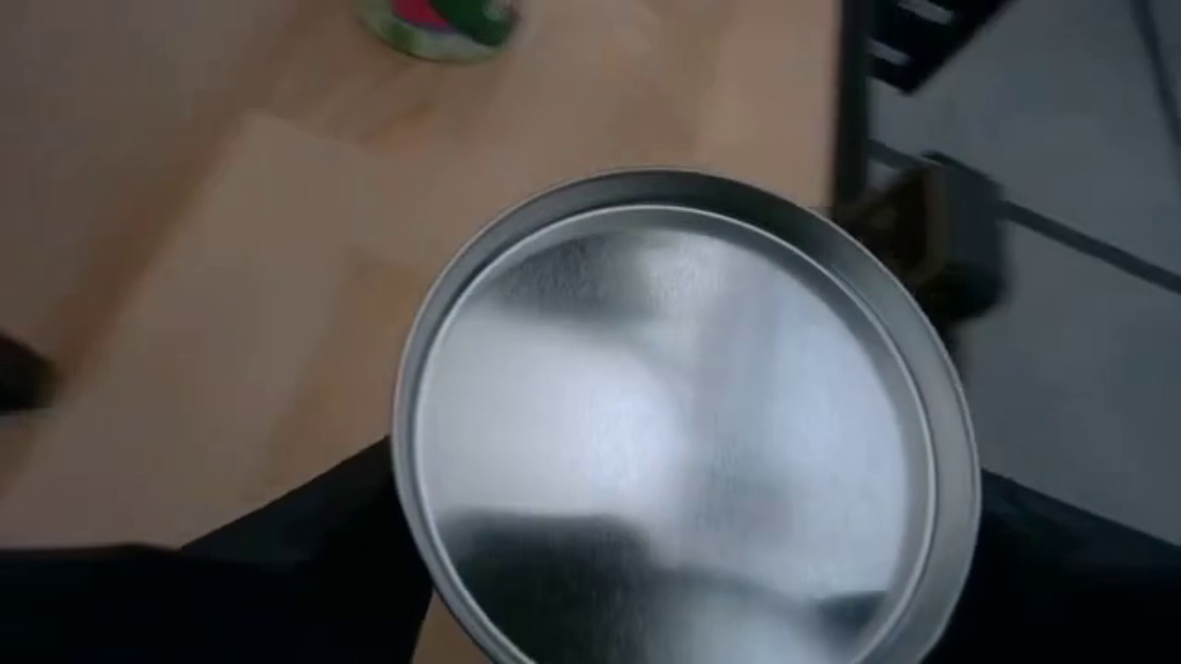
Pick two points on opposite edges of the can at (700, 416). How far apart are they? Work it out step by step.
Real size ≈ 7.6 cm
Edge pixels: (393, 416), (969, 416)
Size in pixels = 969 - 393 = 576 px
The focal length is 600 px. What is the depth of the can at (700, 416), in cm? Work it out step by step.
Depth = focal length × real size / size in pixels = 600 × 7.6 / 576 = 7.9 cm
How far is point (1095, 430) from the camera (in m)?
1.31
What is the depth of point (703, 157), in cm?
23.9
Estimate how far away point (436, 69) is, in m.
0.21
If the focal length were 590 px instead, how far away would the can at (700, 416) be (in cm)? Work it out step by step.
Depth = focal length × real size / size in pixels = 590 × 7.6 / 576 = 7.8 cm
